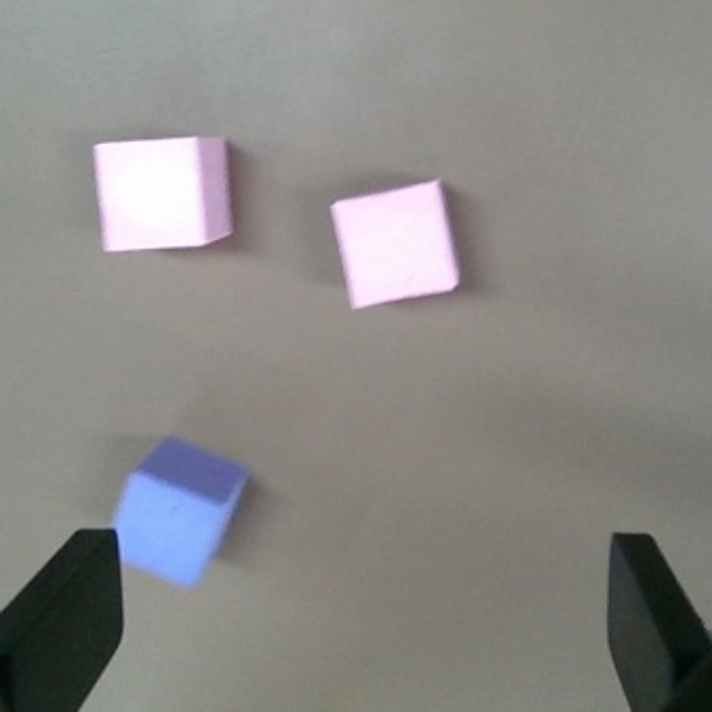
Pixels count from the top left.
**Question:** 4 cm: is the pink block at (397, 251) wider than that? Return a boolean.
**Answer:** true

